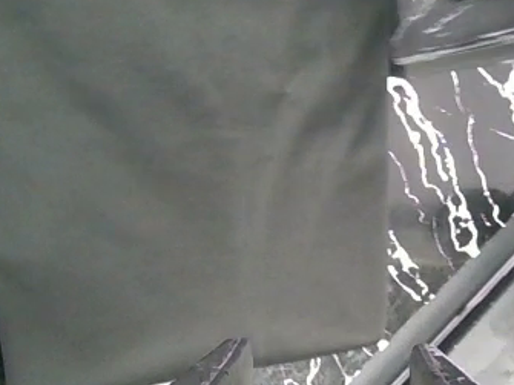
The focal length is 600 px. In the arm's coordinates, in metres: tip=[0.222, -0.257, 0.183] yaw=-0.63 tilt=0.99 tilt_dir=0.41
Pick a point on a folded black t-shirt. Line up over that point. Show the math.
Folded black t-shirt: pixel (168, 164)
Spot straight below the gripper: (115, 296)
Offset right in the image ≈ 0.026 m
Offset up in the image ≈ 0.063 m
Image right, in the arm's axes = (cos(yaw), sin(yaw)) = (cos(-0.63), sin(-0.63)) = (0.808, -0.589)
Image up, in the arm's axes = (-sin(yaw), cos(yaw)) = (0.589, 0.808)
Move = offset right × image right + offset up × image up = 0.026 × (0.808, -0.589) + 0.063 × (0.589, 0.808) = (0.058, 0.036) m
New position = tip + move = (0.222, -0.257) + (0.058, 0.036) = (0.280, -0.221) m
Distance to move = √(0.058² + 0.036²) = 0.068 m
Lined up to begin with (within 0.02 m)? 0.068 ≥ 0.02, so no
